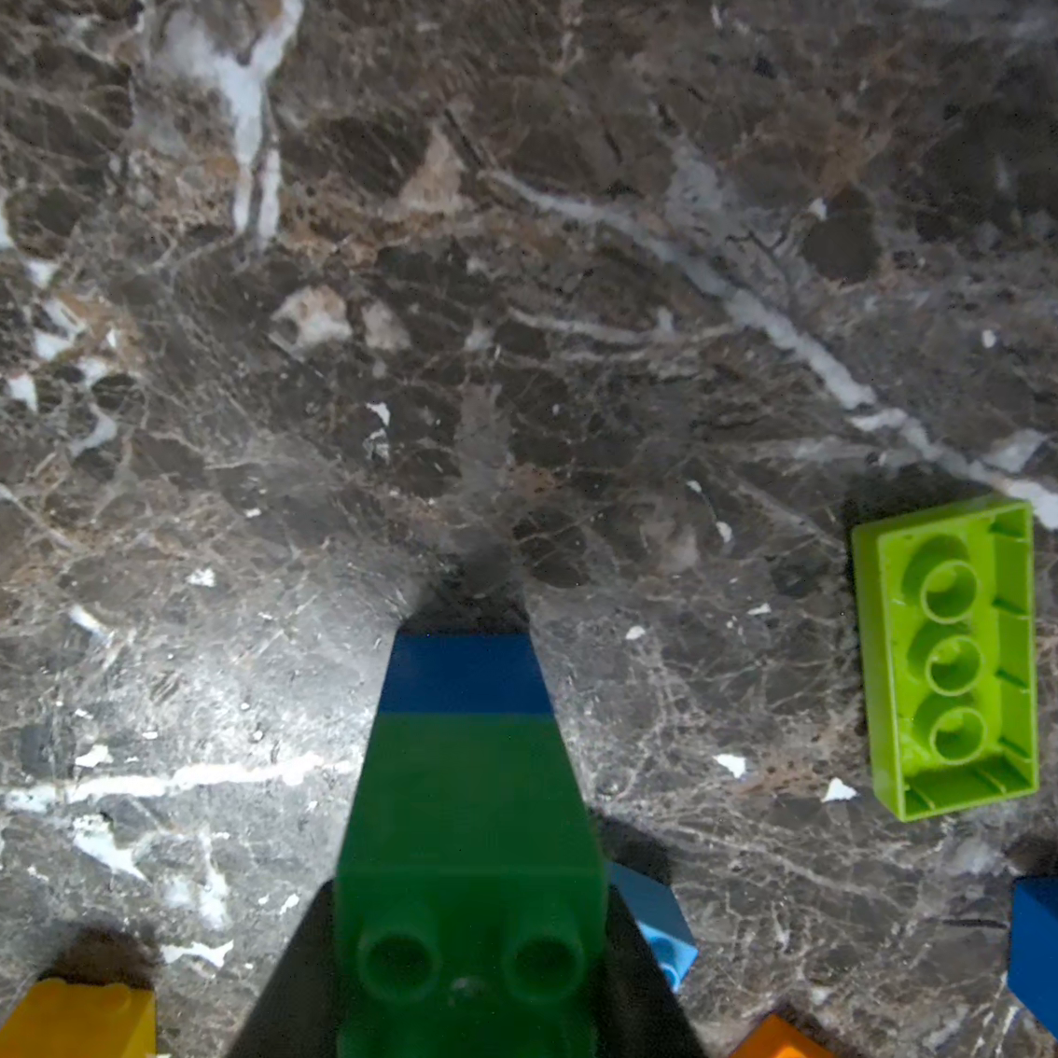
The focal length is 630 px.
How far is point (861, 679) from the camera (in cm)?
15.1
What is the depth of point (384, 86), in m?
0.12
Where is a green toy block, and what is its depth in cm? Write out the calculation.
Position in the image: (945, 563)
Opposite edges: (939, 507), (965, 808)
Size in pixels = sqrt((965 - 939)^2 + (808 - 507)^2) = 302 px
Physical size: about 6.6 cm
Depth = focal length * physical size / size in pixels = 630 * 6.6 / 302 = 13.8 cm
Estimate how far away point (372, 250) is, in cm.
13.0
